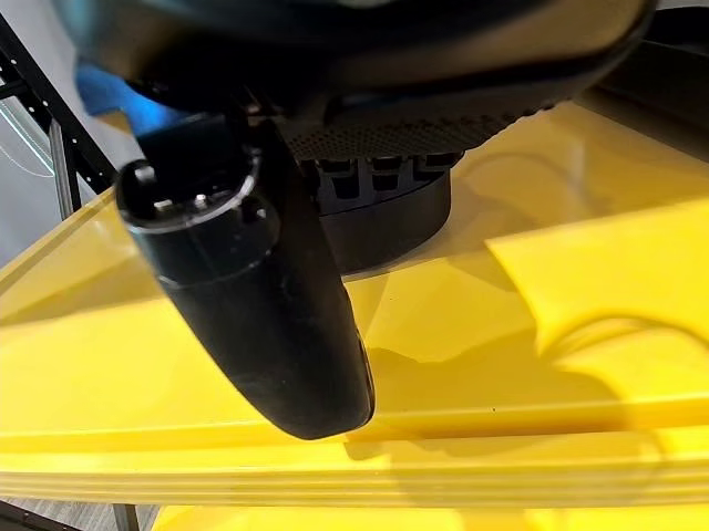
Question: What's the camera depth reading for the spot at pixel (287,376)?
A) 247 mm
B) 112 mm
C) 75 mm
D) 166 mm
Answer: C) 75 mm

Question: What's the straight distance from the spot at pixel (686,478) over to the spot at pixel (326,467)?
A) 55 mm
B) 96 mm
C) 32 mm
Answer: B) 96 mm

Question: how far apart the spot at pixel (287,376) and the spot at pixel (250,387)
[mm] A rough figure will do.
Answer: 9 mm

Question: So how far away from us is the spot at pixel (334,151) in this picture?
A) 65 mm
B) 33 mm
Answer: A) 65 mm

